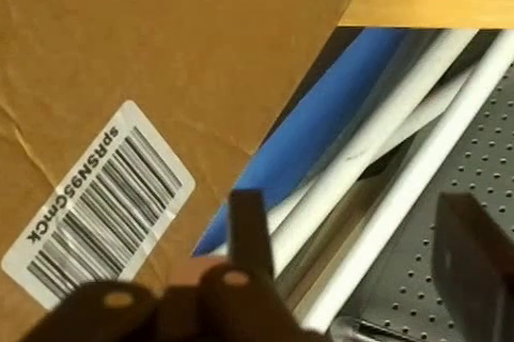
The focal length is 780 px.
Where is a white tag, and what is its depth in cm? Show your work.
Location: (90, 237)
Endpoints: (40, 301), (165, 141)
Apparent size = √((165 − 40)² + (301 − 141)²) = 203 px
Actual size ≈ 7.5 cm
Depth = focal length × actual size ÷ apparent size = 780 × 7.5 ÷ 203 = 28.8 cm
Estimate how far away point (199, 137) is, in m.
0.314
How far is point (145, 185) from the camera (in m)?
0.296
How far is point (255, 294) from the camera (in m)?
0.121
